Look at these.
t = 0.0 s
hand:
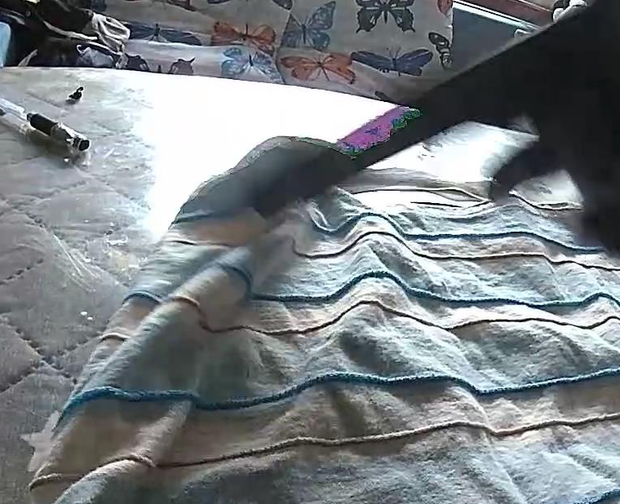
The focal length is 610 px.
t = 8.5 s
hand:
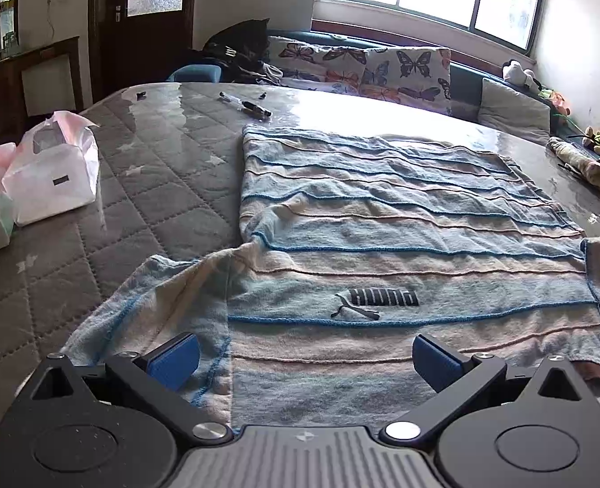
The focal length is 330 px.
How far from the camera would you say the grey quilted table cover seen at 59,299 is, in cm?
Approx. 17.6 cm
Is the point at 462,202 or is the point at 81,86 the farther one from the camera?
The point at 81,86
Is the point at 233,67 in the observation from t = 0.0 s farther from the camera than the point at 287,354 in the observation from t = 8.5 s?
Yes
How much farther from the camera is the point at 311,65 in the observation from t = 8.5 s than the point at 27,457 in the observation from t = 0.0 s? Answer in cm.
156.8 cm
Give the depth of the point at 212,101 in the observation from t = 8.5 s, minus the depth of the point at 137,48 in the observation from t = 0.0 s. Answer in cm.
-109.7 cm
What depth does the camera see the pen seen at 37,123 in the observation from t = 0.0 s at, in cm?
Approx. 38.0 cm
